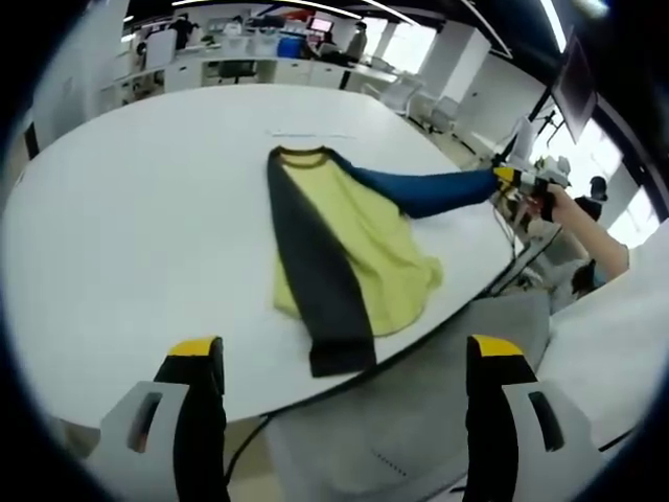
Which one is less deep in the scene, point column 253, row 306 or point column 367, row 181? Answer: Point column 253, row 306
Which would the camera see as farther away: the blue sleeve located at column 434, row 189 or point column 315, row 103? Answer: Point column 315, row 103
Check: point column 470, row 111 nearer than 290 inches to camera? True or false? Answer: True
Distance of point column 190, row 127 from camera < 30 inches? True or false? Answer: True
What's the range from the camera to point column 261, row 67? Answer: 78.9 inches
